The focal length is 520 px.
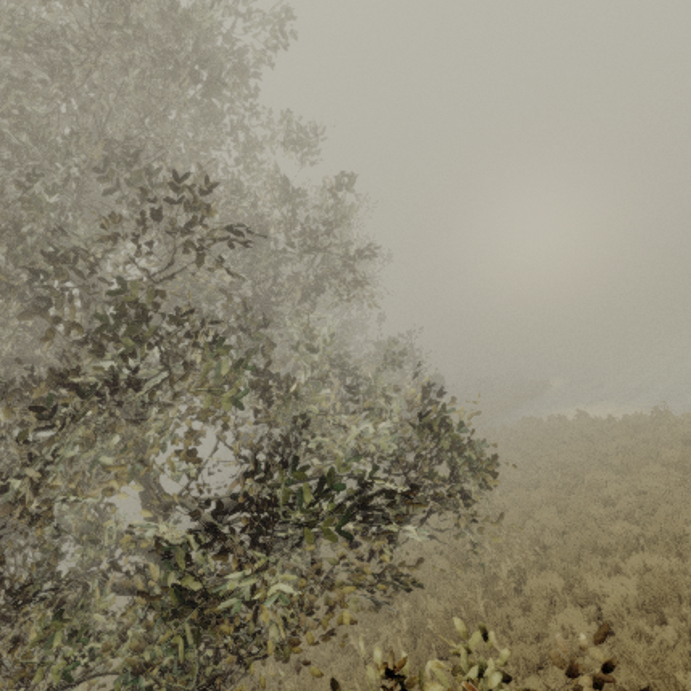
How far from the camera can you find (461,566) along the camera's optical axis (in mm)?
9864

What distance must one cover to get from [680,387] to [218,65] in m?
25.1

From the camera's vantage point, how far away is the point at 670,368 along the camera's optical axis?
103ft

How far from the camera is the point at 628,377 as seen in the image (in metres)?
33.4

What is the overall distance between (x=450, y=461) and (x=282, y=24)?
30.3 feet

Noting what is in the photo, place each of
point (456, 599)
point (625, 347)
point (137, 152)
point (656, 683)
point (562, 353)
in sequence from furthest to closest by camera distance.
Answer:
point (562, 353) → point (625, 347) → point (456, 599) → point (656, 683) → point (137, 152)

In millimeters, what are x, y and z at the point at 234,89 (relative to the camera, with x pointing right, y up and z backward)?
(-2172, 5022, -9447)

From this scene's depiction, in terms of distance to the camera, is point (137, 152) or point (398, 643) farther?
point (398, 643)

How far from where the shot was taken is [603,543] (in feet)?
37.1

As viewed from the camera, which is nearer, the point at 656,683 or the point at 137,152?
the point at 137,152

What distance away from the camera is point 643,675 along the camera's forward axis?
7671 mm

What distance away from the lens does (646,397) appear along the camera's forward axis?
84.7 ft

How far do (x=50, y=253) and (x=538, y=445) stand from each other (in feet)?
66.3

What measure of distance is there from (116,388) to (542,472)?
53.5ft

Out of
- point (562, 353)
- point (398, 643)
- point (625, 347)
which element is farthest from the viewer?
point (562, 353)

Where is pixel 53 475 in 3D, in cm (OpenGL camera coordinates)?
(-292, -127, -525)

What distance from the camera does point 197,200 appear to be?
5020 mm

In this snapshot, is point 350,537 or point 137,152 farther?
point 137,152

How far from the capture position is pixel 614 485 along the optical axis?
546 inches

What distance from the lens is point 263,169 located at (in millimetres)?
12130

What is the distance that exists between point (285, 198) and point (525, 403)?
106 ft
